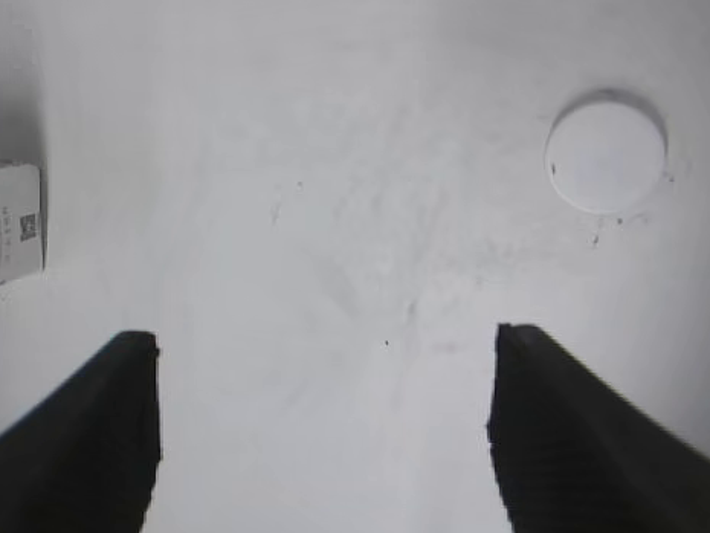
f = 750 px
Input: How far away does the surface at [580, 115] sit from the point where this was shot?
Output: 24.5 centimetres
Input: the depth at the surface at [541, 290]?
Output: 27.0 centimetres
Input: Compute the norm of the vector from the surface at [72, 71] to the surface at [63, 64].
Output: 0.5 centimetres
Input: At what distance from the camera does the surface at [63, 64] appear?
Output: 30.7 centimetres
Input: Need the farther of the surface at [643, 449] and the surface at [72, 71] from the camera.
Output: the surface at [72, 71]
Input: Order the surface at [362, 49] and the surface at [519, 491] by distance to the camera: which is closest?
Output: the surface at [519, 491]
